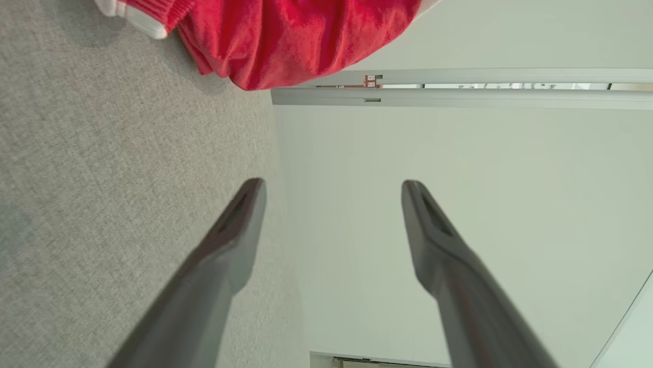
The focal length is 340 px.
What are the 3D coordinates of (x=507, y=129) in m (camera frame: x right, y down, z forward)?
(0.380, -0.114, 0.709)

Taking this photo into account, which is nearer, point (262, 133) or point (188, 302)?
point (188, 302)

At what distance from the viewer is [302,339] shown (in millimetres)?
561

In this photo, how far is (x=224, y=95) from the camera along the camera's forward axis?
0.801ft

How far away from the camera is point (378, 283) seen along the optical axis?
102.0 centimetres

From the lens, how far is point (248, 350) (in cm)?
31.8

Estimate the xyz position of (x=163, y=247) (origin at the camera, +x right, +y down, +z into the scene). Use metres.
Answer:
(-0.091, 0.036, 0.188)

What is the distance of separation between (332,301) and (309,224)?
320 millimetres

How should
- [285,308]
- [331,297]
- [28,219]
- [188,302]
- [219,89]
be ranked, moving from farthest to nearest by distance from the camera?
1. [331,297]
2. [285,308]
3. [219,89]
4. [28,219]
5. [188,302]

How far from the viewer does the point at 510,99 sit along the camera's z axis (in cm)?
66.5

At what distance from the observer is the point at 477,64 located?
2.113 ft

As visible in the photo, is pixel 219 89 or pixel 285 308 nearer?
pixel 219 89

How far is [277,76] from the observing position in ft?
0.711

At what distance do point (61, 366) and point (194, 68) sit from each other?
16.6cm

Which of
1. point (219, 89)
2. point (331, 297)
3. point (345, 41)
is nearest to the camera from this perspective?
point (345, 41)

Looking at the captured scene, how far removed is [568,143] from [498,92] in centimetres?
17.9

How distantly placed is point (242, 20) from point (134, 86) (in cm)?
6.8

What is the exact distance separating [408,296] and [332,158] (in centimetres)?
51.4

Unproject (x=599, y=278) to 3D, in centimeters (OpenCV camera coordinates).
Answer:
(66.6, 23.0, 82.3)

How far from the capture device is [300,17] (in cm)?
19.1

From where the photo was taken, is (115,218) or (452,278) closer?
(452,278)

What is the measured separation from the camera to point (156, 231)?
18.1 centimetres

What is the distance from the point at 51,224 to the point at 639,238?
103.2 centimetres
